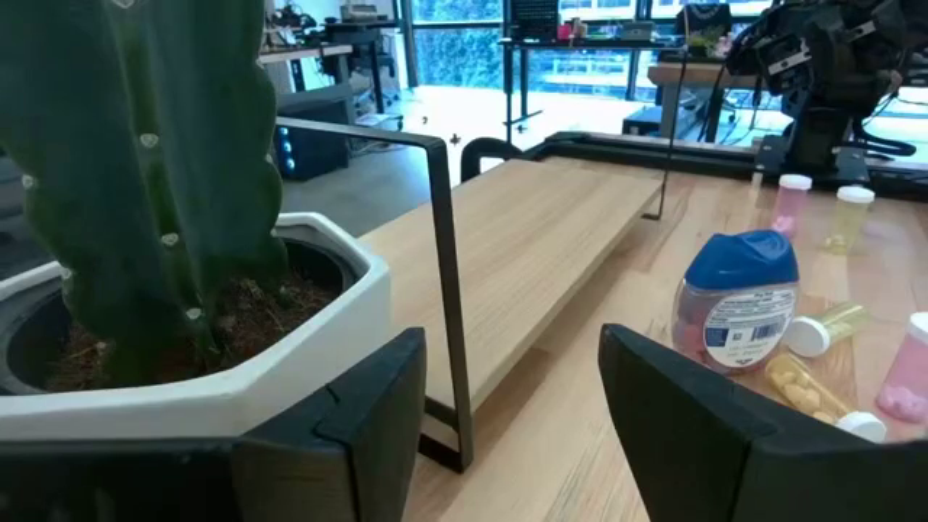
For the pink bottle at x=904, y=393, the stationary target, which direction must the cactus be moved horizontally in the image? right
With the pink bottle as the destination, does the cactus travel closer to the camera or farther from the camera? farther
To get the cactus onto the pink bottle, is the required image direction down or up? down
